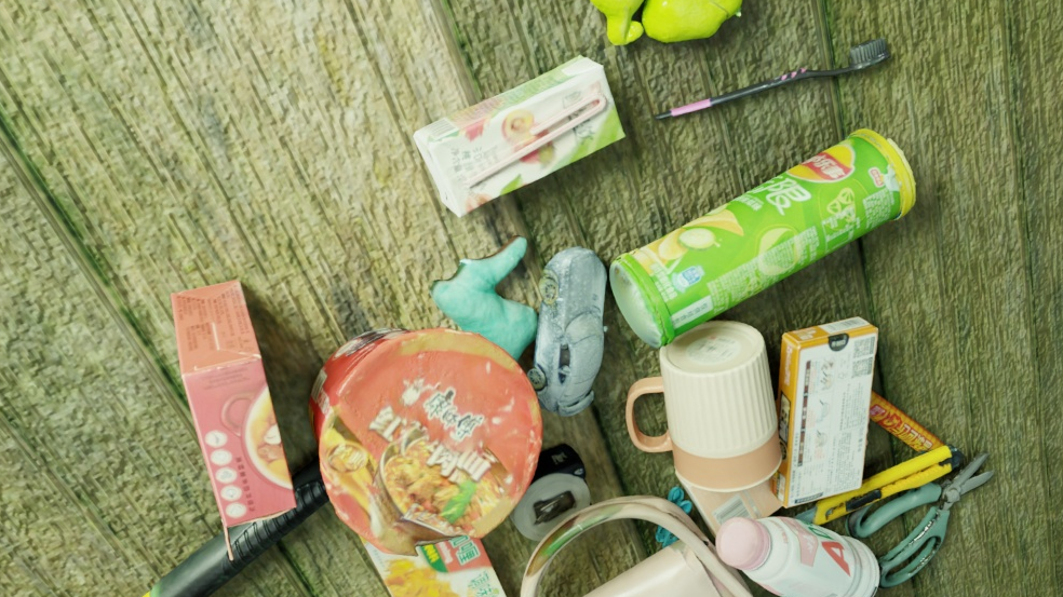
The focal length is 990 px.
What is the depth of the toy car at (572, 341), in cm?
69.2
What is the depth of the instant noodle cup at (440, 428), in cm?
62.8
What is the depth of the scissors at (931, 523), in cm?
94.6
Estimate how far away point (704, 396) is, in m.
0.717
